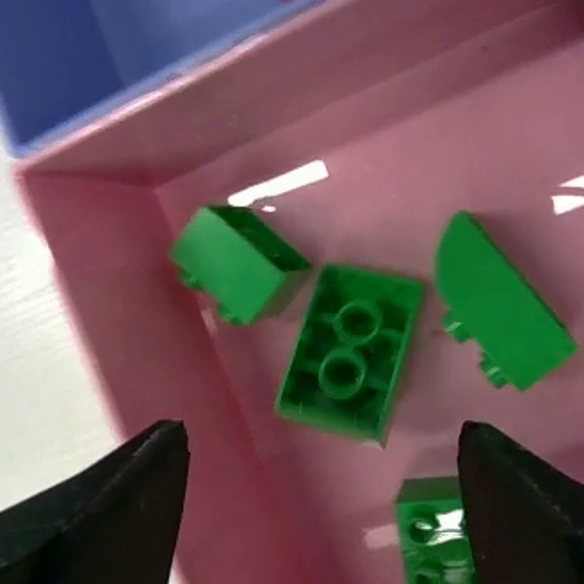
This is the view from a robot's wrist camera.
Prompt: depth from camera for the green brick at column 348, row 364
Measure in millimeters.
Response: 203 millimeters

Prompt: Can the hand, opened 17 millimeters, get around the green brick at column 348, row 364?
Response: no

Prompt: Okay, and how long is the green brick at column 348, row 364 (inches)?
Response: 1.9 inches

